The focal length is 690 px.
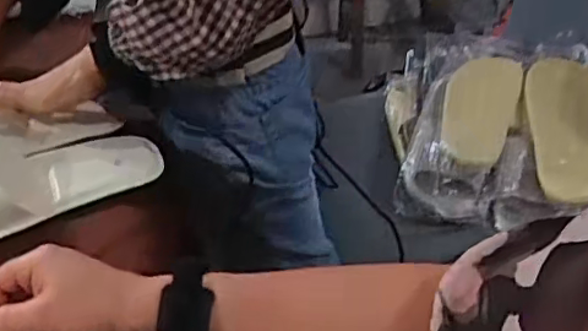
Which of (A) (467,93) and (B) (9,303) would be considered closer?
(B) (9,303)

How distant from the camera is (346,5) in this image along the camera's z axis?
95.13 inches

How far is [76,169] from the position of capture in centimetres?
66.7

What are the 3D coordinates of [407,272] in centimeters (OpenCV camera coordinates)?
(7.6, 7.2, 46.5)

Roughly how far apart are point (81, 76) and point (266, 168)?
22.6 cm

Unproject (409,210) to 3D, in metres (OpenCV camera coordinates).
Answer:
(0.171, 0.066, 1.023)

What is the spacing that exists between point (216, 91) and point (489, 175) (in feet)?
1.482

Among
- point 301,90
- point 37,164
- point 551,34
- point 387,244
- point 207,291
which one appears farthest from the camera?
point 551,34

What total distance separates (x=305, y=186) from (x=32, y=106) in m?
0.321

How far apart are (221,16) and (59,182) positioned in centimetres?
23.1

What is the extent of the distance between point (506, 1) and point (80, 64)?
7.445 feet

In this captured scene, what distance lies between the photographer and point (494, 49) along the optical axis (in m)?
1.163

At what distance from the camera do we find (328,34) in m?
2.459

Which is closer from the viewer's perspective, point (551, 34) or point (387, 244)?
point (387, 244)

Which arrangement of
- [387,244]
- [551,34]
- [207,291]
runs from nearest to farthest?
[207,291] → [387,244] → [551,34]

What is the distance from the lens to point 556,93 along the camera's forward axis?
1.037 meters

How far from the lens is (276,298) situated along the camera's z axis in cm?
47.6

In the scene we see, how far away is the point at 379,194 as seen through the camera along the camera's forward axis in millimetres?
1172

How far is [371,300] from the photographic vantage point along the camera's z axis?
0.465m

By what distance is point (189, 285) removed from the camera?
483mm

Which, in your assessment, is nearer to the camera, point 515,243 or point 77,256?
point 515,243

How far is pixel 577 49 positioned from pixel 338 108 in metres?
0.447

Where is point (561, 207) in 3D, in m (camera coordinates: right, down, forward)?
(0.371, 0.058, 0.963)
